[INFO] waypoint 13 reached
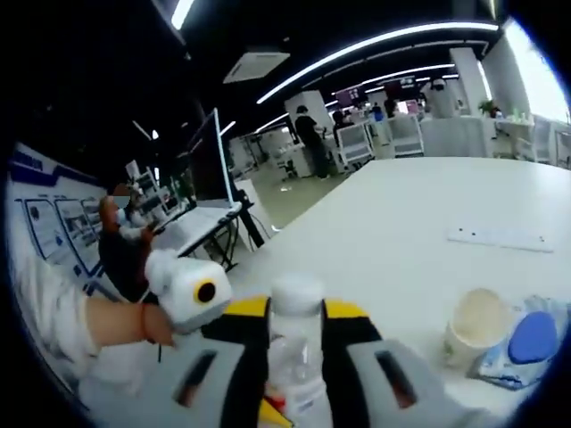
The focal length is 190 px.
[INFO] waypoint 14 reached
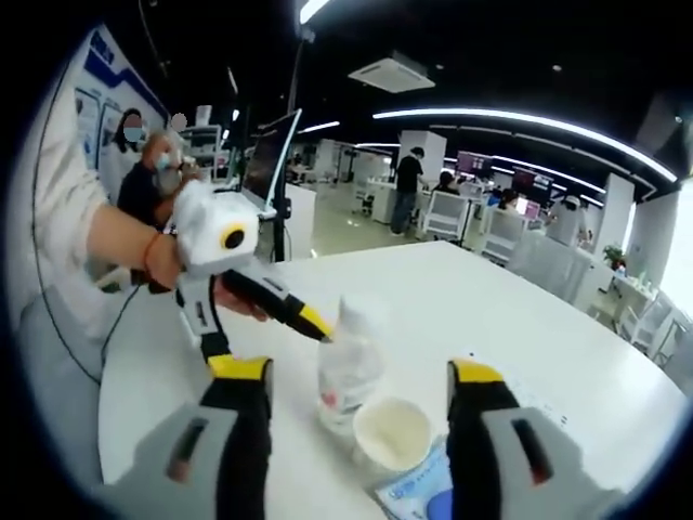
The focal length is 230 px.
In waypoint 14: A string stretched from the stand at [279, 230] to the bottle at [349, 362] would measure 23.0 inches.
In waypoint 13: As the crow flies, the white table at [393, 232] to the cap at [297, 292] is 13.2 inches.
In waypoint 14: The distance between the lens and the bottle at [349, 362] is 6.2 inches.
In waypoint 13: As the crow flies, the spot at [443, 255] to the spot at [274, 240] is 17.1 inches.
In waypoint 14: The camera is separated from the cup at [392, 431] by 6.7 inches.
